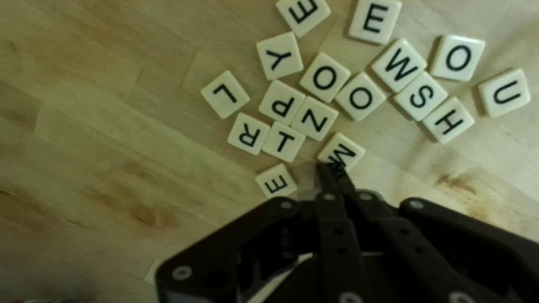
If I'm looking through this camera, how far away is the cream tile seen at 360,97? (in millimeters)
153
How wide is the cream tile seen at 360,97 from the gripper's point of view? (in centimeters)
1.9
